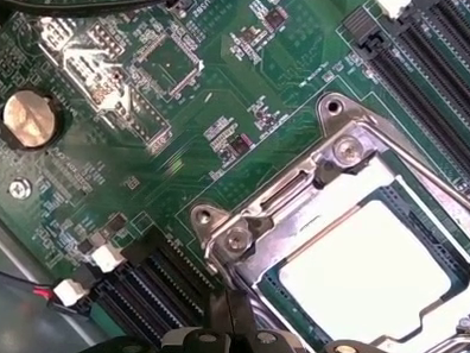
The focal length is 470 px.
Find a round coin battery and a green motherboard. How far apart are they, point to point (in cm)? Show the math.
Round coin battery: at (33, 119), depth: about 16.2 cm
Green motherboard: at (204, 65), depth: about 15.2 cm
Offset across the image: about 6.1 cm
Depth offset = 16.2 - 15.2 = 1.0 cm
Distance = sqrt(offset across the image^2 + depth offset^2) = sqrt(6.1^2 + 1.0^2) = 6.2 cm
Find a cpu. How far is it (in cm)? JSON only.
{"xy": [369, 269], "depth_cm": 14.8}
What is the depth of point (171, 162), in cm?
16.1
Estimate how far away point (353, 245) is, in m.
0.147
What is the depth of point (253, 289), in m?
0.160
